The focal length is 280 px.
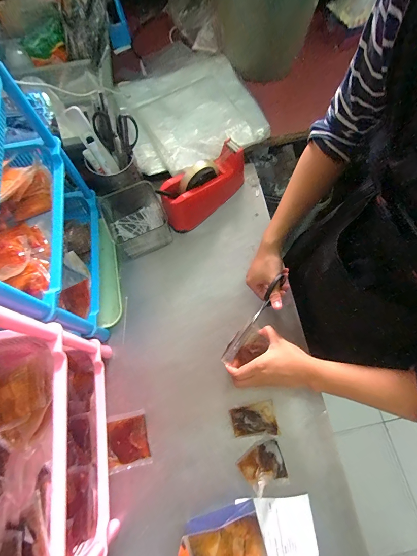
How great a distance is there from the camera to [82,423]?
0.46 m

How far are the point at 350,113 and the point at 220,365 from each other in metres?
0.44

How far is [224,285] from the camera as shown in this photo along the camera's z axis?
0.58m

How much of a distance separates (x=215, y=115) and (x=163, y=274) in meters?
0.39

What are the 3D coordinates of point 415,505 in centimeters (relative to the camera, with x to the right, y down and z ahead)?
(78.5, 86.4, 107.6)

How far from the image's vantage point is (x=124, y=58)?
82.3 cm

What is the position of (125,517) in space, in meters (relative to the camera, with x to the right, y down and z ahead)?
(-0.133, 0.386, 0.456)

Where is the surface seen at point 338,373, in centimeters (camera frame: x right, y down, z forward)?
(18.0, 13.3, 39.3)

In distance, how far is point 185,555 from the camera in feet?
1.25

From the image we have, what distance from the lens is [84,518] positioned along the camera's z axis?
41.9 cm

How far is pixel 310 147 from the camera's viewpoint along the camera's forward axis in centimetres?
43.6

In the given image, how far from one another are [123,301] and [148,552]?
0.41 meters

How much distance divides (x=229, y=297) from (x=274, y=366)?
182 mm

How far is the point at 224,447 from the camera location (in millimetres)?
491

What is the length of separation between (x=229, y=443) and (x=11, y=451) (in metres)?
0.32

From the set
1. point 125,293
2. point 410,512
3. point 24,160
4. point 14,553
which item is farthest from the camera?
point 410,512

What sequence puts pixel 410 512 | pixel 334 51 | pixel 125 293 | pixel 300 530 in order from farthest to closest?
1. pixel 410 512
2. pixel 334 51
3. pixel 125 293
4. pixel 300 530

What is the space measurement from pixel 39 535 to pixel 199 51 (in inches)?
38.96

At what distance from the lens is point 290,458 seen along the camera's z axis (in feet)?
1.53

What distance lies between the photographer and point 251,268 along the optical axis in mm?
504

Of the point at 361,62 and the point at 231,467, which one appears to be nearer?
the point at 361,62

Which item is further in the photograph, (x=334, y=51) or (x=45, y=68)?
(x=334, y=51)

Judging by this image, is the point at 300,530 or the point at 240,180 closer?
the point at 300,530
